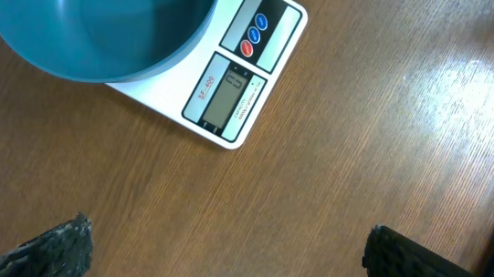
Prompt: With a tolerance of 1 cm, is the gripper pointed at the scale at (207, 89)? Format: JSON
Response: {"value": false}

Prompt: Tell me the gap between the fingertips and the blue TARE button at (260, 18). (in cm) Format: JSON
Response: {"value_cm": 23.2}

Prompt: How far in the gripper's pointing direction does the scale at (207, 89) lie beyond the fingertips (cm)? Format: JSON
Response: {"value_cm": 19.1}

